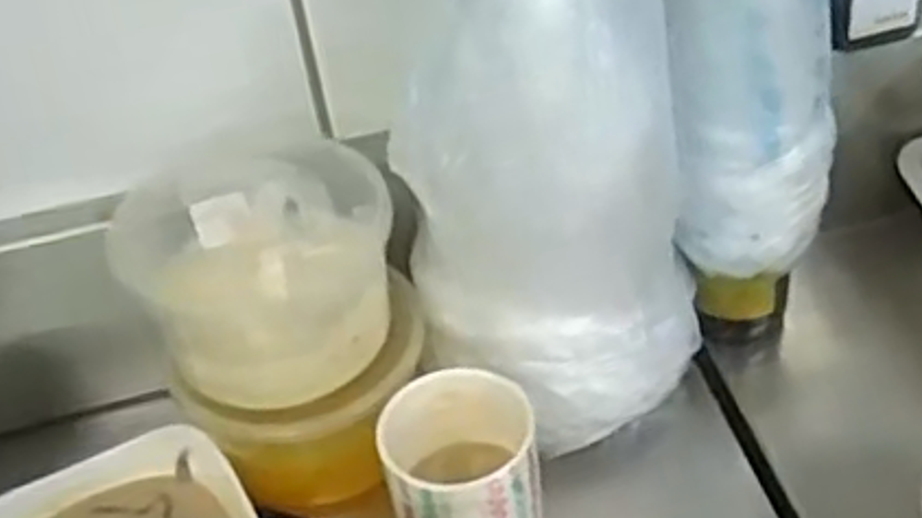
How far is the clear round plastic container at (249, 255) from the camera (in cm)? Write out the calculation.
Edge pixels: (109, 264), (388, 266)
Real span ≈ 15.5 cm
Span in the image = √((388 - 109)² + (266 - 264)²) = 279 px
Focal length ≈ 1240 px
Depth = focal length · real span / span in the image = 1240 · 15.5 / 279 = 68.9 cm
